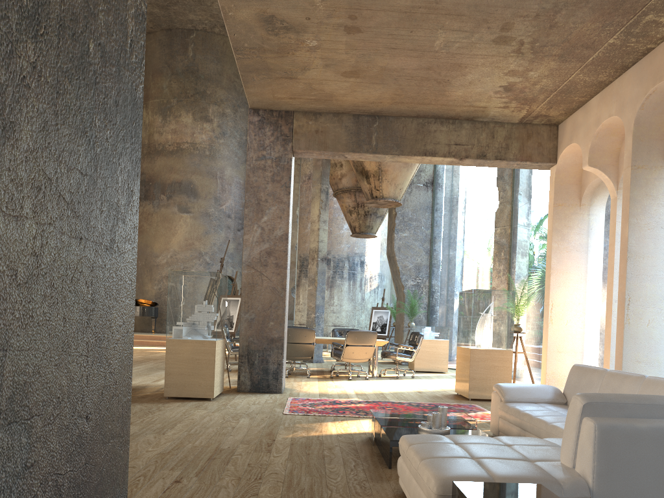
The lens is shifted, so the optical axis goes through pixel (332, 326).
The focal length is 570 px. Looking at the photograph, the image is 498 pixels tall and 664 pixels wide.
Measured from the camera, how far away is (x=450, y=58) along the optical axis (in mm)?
6034

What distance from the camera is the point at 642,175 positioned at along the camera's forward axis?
19.7ft

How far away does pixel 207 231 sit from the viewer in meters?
21.2

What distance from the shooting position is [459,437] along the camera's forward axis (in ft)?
10.8

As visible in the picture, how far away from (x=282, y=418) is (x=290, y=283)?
9.14 m

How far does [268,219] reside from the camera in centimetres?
775

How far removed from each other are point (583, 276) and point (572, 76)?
108 inches

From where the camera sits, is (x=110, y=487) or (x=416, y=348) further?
(x=416, y=348)

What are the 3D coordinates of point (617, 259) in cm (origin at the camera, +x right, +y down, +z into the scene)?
(350, -81, 698)

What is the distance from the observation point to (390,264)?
50.6ft

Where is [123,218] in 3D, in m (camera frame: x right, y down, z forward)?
(-0.40, -0.21, 1.10)

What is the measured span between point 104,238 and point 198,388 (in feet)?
19.7

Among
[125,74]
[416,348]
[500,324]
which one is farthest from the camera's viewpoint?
[500,324]

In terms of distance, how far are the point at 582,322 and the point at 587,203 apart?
1.66 metres

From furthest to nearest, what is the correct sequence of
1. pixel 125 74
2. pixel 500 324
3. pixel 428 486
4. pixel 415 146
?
pixel 500 324
pixel 415 146
pixel 428 486
pixel 125 74

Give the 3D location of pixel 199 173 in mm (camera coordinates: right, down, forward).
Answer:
(-4904, -5643, 21072)

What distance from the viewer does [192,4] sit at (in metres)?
19.3

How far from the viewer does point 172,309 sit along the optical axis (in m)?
42.0

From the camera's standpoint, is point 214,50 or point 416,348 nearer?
point 416,348

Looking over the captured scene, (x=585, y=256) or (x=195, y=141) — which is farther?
(x=195, y=141)

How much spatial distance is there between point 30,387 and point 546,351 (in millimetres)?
7971

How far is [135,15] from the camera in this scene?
112 centimetres

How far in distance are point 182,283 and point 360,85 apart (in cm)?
3620
